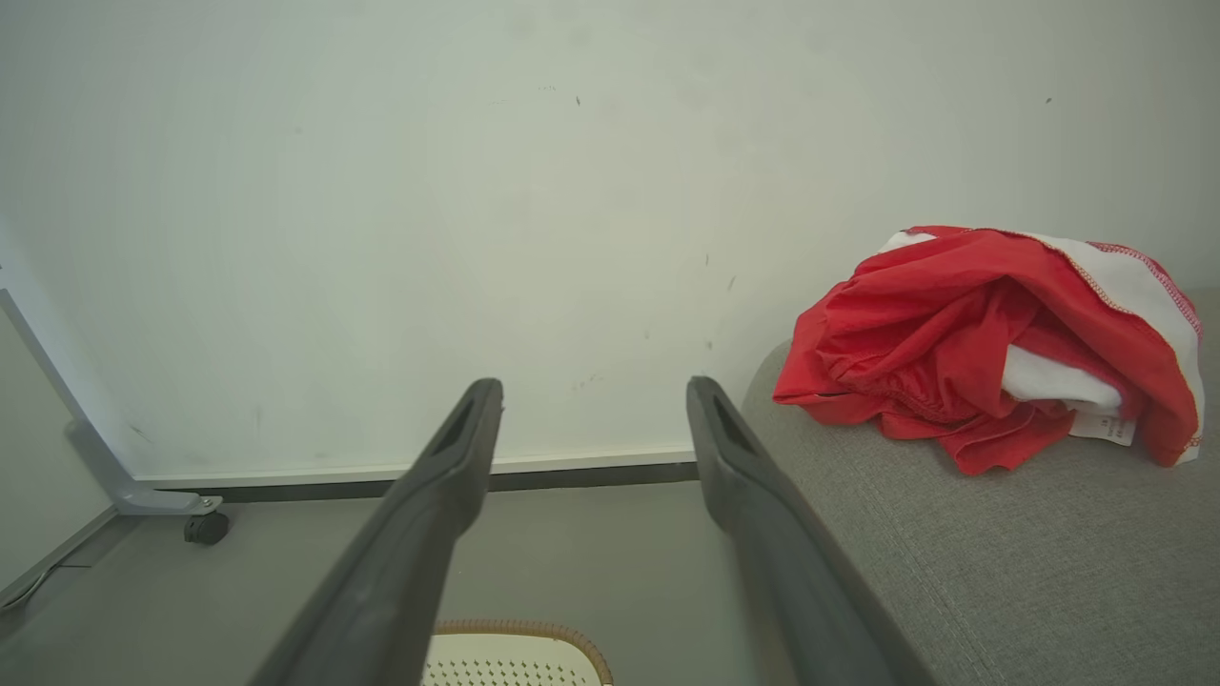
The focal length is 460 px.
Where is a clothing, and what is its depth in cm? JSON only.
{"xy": [985, 325], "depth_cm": 26.2}
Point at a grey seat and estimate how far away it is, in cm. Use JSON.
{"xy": [1040, 568], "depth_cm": 22.4}
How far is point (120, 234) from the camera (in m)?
0.61
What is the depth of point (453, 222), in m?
0.59
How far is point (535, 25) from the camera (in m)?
0.49
